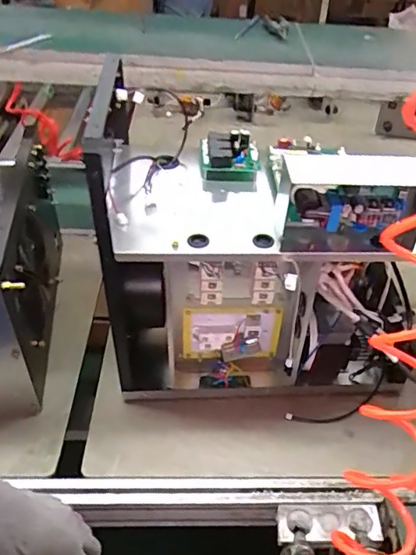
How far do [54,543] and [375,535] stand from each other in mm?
493

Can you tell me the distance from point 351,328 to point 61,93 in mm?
1422

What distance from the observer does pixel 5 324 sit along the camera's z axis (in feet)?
2.46

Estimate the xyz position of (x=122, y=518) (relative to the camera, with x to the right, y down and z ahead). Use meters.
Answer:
(-0.130, 0.367, 0.770)

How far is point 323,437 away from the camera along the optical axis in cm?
84.5

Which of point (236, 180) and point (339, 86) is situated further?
point (339, 86)

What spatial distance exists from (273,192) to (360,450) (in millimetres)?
443

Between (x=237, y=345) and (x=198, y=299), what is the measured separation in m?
0.11

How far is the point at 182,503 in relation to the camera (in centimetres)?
75.7

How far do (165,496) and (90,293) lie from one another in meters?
0.50

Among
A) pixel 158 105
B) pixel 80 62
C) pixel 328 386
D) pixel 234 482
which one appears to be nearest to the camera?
pixel 234 482

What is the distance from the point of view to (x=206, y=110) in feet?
5.63

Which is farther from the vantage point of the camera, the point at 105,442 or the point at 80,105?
the point at 80,105

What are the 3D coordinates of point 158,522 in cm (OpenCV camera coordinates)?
(-7.9, 38.8, 79.7)

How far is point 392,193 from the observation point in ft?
2.21

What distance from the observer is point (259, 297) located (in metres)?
0.80

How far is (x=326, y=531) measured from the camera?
0.73 metres

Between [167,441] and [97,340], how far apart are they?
36.9 centimetres

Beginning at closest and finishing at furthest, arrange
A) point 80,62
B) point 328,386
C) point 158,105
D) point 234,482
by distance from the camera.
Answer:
point 234,482
point 328,386
point 80,62
point 158,105

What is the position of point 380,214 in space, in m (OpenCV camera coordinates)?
(0.230, -0.084, 0.678)

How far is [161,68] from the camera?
1.03m

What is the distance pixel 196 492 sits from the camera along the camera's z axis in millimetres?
760

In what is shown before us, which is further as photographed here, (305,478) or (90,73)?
(90,73)
